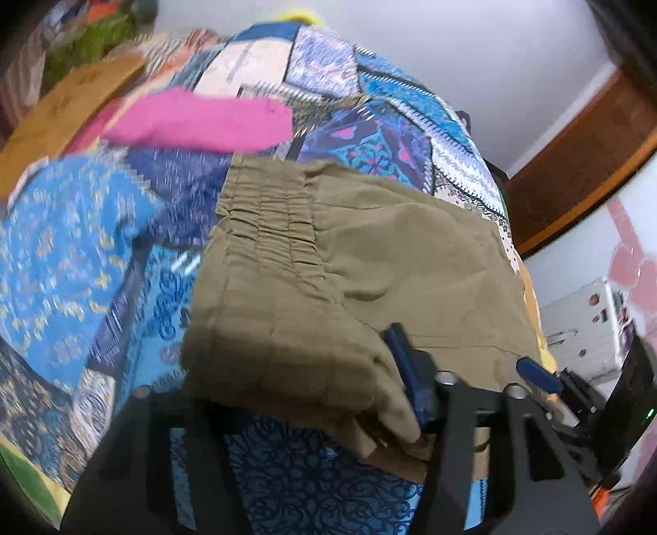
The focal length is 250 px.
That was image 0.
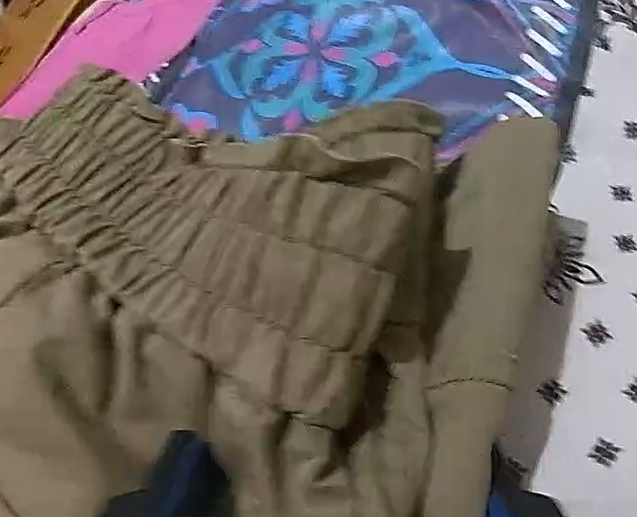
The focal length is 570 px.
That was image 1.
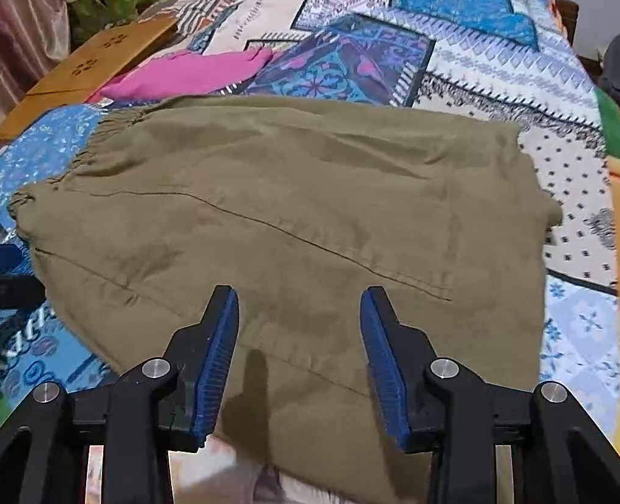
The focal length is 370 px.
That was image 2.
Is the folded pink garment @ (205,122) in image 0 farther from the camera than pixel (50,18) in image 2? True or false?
False

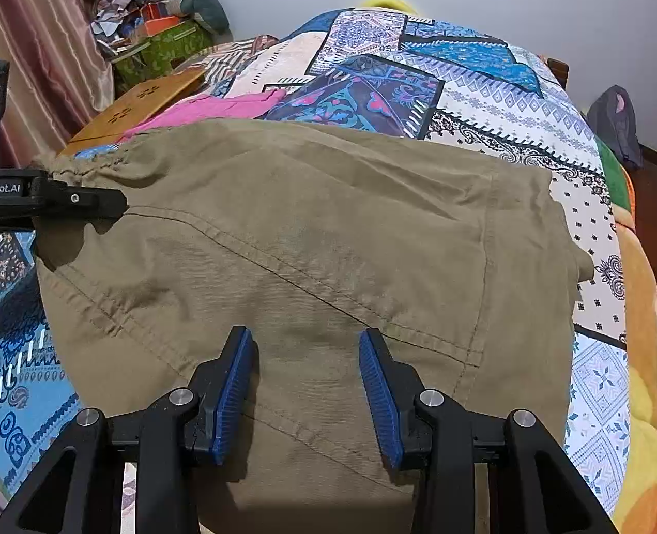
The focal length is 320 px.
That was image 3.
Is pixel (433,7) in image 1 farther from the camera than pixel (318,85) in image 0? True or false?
False

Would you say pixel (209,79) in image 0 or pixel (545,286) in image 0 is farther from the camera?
Pixel (545,286) in image 0

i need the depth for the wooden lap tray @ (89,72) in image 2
0.709 metres

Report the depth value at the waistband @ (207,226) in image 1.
0.135 metres

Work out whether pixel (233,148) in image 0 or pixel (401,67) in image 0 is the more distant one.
Pixel (401,67) in image 0

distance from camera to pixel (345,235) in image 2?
0.200 metres

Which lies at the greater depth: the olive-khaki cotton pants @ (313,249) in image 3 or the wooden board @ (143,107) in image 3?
The wooden board

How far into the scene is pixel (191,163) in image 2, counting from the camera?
0.224 metres

